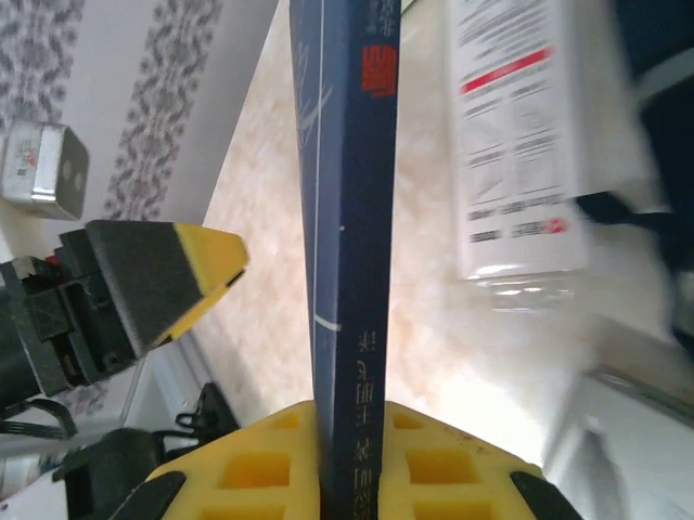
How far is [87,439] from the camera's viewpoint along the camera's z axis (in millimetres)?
628

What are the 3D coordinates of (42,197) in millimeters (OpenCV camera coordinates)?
(-146, -32, 202)

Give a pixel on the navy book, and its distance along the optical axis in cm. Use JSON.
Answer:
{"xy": [352, 217], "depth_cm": 5.7}

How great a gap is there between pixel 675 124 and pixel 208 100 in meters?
0.503

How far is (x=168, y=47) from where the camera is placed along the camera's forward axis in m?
0.483

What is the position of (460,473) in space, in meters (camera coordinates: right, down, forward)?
(0.019, 0.035, 0.071)

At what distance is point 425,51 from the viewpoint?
1.022ft

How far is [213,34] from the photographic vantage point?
0.502 metres

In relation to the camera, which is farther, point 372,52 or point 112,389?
point 112,389

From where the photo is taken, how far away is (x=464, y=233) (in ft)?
0.901

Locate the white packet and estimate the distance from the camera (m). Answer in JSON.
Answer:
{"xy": [515, 141], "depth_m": 0.254}

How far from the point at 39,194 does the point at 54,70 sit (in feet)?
1.084

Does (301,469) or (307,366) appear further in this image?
(307,366)

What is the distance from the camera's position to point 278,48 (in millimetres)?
465

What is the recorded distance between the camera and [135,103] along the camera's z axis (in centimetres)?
49.4

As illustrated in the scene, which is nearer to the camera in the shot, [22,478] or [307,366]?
[307,366]

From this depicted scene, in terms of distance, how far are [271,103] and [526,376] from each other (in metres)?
0.378

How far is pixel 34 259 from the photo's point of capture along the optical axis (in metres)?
0.181

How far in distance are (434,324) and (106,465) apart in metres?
0.290
